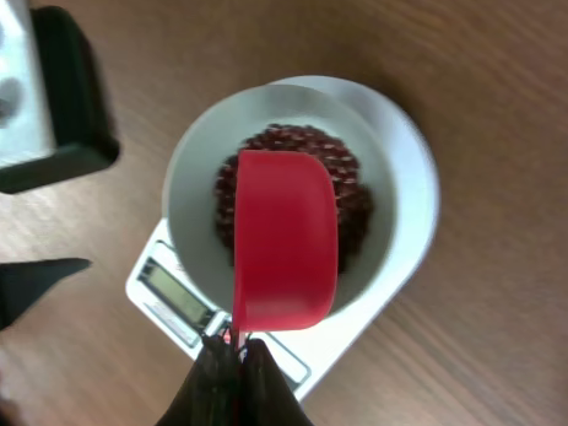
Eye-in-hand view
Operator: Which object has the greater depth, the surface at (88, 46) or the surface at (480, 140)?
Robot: That's the surface at (480, 140).
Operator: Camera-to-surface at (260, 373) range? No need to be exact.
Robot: Estimated at 0.07 meters.
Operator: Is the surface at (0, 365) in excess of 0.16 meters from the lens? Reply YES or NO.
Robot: YES
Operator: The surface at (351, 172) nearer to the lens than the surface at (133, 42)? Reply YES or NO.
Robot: YES
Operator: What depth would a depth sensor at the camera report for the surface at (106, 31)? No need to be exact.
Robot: Roughly 0.31 meters from the viewpoint.
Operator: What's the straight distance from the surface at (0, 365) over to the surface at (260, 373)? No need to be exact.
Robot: approx 0.42 meters
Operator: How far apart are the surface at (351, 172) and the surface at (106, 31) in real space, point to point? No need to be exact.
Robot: Approximately 0.24 meters.
